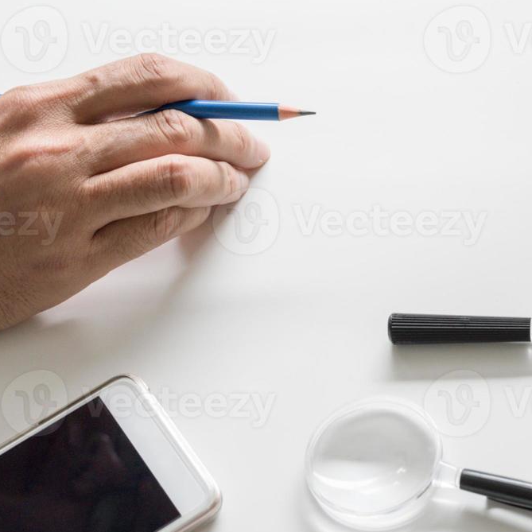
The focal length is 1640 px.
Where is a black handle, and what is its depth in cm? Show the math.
Pixel: (458, 328)
Edge pixels: (386, 327), (530, 329)
Span in pixels = √((530 − 386)² + (329 − 327)²) = 144 px
Physical span ≈ 6.1 cm
Distance from the camera = focal length × physical span ÷ span in pixels = 1640 × 6.1 ÷ 144 = 69.5 cm
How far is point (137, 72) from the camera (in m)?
0.73
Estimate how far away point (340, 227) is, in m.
0.74
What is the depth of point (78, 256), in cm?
70.7
